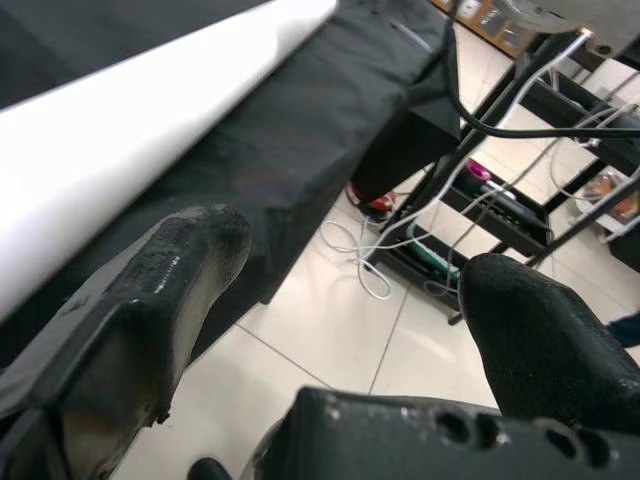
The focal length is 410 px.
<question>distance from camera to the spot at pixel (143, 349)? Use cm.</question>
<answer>around 6.1 centimetres</answer>
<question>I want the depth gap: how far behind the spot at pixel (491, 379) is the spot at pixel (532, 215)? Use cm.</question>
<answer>around 86.0 centimetres</answer>
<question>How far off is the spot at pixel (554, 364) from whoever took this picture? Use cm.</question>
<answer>around 6.9 centimetres</answer>
